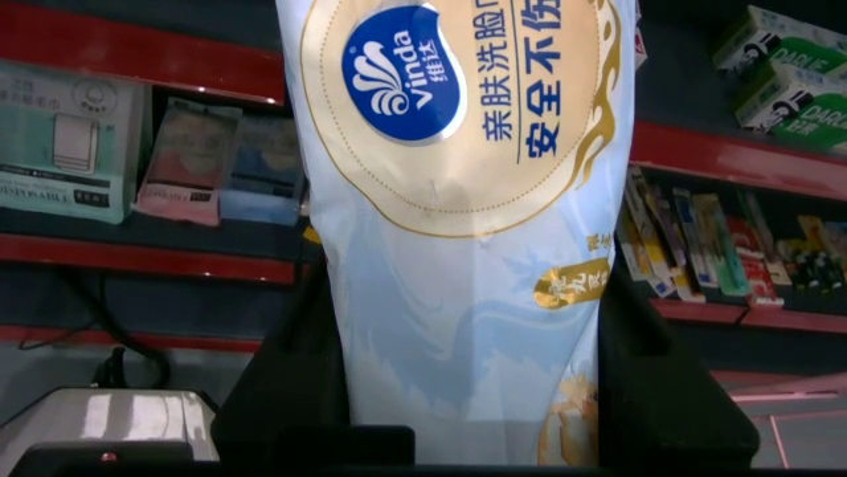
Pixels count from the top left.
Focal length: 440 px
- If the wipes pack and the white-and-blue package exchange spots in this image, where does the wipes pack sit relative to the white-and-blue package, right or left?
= right
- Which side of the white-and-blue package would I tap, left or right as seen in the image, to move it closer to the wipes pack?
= right
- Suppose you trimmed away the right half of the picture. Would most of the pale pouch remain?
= yes
